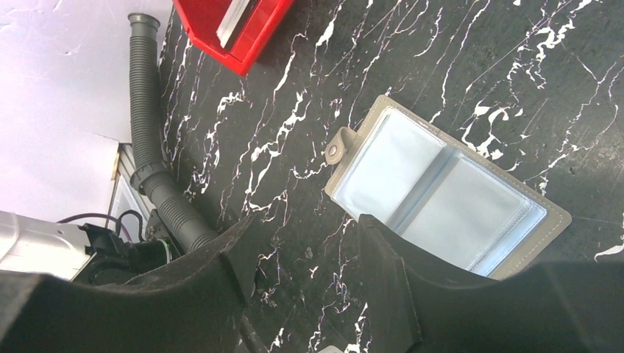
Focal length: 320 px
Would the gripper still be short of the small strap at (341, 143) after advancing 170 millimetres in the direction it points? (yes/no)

No.

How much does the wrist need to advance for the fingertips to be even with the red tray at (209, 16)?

Approx. 319 millimetres.

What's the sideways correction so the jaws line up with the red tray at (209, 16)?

Left by 119 millimetres.

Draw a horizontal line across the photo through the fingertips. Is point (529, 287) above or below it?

Below.

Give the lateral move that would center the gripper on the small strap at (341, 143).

Right by 28 millimetres.

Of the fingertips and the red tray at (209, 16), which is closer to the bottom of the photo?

The fingertips.

